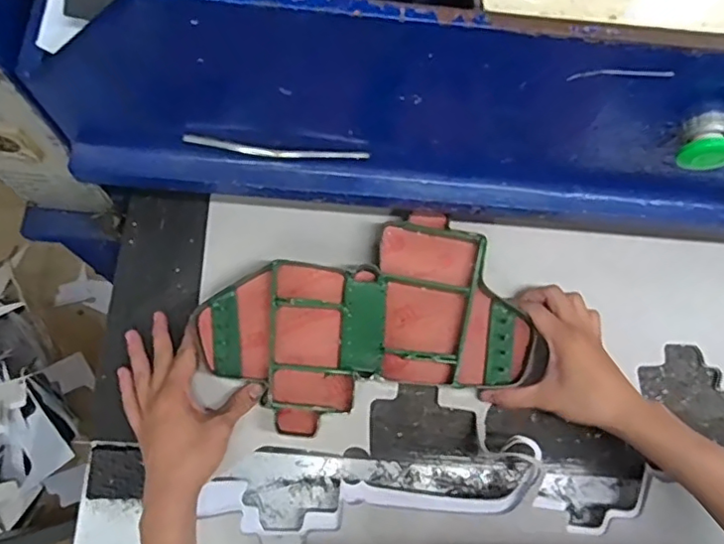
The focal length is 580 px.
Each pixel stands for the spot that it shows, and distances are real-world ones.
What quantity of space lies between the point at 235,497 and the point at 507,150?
0.40 m

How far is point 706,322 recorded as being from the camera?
1.951 feet

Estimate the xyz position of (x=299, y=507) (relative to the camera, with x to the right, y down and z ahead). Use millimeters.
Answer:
(-61, 227, 561)

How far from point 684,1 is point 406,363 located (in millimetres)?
353

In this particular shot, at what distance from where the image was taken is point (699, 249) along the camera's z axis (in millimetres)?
601

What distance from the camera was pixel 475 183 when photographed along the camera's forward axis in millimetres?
508

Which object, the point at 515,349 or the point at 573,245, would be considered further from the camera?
the point at 573,245

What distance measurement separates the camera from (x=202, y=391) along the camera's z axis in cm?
56.2

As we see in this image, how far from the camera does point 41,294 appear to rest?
1.62 m

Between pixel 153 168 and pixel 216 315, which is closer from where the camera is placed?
pixel 153 168

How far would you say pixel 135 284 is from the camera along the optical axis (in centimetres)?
59.3

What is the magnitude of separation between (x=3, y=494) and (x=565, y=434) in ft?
2.57

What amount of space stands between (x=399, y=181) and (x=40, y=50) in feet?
0.94

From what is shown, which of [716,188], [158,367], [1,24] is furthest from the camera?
[158,367]

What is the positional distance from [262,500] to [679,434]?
0.38 metres

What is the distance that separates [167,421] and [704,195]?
19.64 inches

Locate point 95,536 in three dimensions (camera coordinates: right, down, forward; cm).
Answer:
(-25.2, 25.0, 54.9)

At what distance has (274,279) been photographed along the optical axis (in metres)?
0.57

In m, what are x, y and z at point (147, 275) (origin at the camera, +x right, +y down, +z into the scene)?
(-0.220, 0.004, 0.594)

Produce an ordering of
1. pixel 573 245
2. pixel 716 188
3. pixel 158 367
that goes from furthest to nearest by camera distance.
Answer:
1. pixel 573 245
2. pixel 158 367
3. pixel 716 188

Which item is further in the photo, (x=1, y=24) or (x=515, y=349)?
(x=515, y=349)

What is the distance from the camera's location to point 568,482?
1.902 feet

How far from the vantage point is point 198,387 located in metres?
0.56
